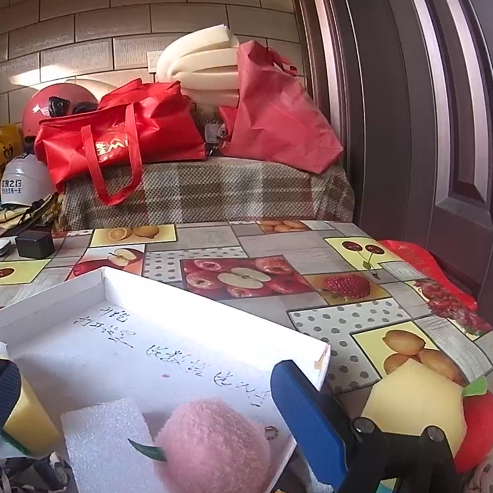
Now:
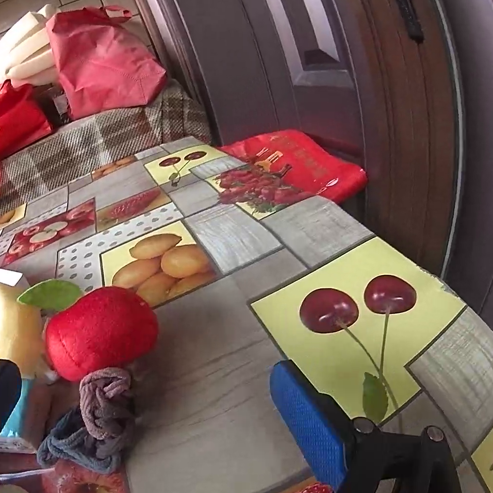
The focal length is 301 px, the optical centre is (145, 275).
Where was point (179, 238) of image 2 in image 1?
[423, 341]
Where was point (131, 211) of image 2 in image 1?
[355, 293]
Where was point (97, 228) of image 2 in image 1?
[326, 299]
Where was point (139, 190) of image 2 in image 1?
[340, 268]
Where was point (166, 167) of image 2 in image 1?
[352, 251]
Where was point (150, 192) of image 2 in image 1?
[355, 275]
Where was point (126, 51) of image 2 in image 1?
[311, 112]
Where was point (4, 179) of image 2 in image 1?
[139, 186]
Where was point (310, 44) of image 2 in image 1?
[468, 177]
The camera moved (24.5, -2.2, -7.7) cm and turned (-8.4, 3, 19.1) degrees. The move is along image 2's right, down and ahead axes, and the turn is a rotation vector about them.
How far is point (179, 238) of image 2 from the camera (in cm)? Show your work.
In image 1: (423, 341)
Lens distortion: too large to triangulate
Estimated depth ≈ 29.5 cm
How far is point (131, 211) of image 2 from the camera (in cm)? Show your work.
In image 1: (355, 293)
Lens distortion: too large to triangulate
Estimated depth ≈ 38.7 cm
